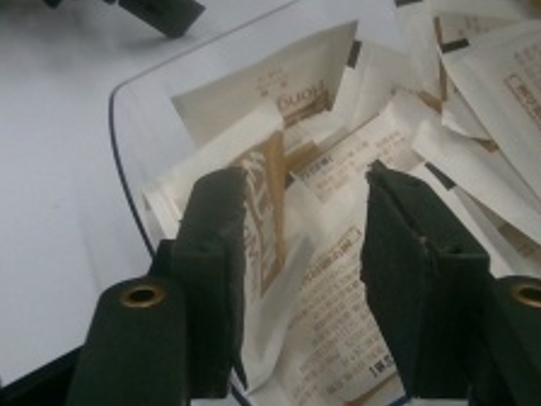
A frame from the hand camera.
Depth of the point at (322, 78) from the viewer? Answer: approx. 18.1 cm
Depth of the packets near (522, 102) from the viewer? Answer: approx. 13.8 cm
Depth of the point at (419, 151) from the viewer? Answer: approx. 14.6 cm
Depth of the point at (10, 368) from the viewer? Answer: approx. 16.7 cm
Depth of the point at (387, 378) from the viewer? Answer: approx. 12.6 cm
